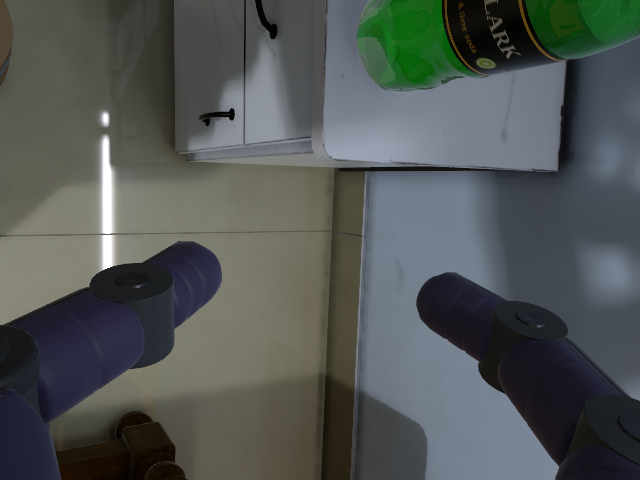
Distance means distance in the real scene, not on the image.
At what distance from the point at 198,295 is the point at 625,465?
9.0cm

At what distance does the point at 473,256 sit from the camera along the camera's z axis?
2.585ft

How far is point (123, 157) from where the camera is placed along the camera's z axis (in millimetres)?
857

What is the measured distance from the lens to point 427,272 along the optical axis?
87.3cm

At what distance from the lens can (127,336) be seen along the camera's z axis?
100 millimetres

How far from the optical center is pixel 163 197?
0.901 m

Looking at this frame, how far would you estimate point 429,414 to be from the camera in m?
0.877

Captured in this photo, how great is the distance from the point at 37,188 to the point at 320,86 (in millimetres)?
564

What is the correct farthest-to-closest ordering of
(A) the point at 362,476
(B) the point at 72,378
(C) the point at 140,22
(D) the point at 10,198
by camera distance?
(A) the point at 362,476
(C) the point at 140,22
(D) the point at 10,198
(B) the point at 72,378

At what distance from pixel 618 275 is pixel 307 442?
770mm

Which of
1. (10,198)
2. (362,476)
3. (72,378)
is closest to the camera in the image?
(72,378)

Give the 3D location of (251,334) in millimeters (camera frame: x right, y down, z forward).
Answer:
(-139, 192, 1025)

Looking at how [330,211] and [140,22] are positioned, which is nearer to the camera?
[140,22]

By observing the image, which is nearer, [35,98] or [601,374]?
[601,374]

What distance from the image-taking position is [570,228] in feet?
2.144

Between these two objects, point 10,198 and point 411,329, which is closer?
point 10,198

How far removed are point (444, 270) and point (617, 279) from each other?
0.278 meters

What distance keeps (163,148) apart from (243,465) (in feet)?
2.162

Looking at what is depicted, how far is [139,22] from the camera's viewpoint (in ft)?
2.781

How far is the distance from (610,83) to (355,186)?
50.8cm

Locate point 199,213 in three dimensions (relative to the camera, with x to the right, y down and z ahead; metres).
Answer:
(-0.224, -0.049, 0.939)

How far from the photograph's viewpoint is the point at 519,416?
2.376 ft

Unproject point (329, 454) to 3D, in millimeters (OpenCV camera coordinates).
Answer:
(21, 479, 1130)
